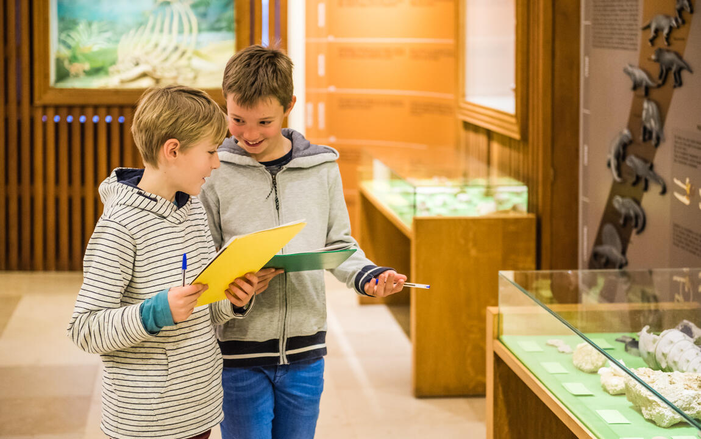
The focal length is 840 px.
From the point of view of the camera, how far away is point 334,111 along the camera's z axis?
8.60m

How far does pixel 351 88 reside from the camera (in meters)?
8.52

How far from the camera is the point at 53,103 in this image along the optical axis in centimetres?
795

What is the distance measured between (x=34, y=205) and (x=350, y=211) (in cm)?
316

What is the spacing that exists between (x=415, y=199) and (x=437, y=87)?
11.4 feet

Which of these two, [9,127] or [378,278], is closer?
[378,278]

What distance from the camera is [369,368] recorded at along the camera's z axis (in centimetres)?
534

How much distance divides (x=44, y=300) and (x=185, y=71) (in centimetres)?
257

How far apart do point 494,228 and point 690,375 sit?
2.53 m

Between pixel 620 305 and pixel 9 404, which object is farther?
pixel 9 404

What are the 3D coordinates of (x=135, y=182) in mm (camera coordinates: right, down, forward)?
(-513, -88, 2012)

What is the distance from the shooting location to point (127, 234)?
189 cm

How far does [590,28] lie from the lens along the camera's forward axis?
4531mm

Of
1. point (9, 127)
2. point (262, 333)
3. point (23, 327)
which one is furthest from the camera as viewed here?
point (9, 127)

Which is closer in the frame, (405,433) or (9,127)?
(405,433)

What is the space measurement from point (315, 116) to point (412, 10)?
1.46m

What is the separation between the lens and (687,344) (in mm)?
2520

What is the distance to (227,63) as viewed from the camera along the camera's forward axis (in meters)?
2.27

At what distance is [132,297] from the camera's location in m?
1.92

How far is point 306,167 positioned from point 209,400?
28.0 inches

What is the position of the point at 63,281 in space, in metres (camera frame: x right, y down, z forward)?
(-2.61, 0.56, 7.66)

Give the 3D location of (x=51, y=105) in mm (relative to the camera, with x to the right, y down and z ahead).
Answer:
(-2836, -1078, 7992)

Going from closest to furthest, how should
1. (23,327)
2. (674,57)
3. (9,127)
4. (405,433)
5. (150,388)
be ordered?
(150,388) < (674,57) < (405,433) < (23,327) < (9,127)
